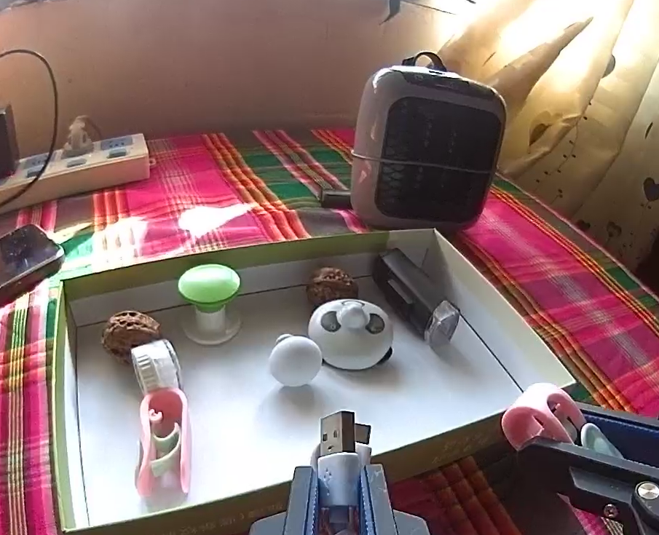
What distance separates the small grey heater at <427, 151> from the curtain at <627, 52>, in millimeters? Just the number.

575

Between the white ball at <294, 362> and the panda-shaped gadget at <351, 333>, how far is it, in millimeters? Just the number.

38

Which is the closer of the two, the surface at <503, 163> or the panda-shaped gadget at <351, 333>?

panda-shaped gadget at <351, 333>

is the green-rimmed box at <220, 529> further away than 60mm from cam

yes

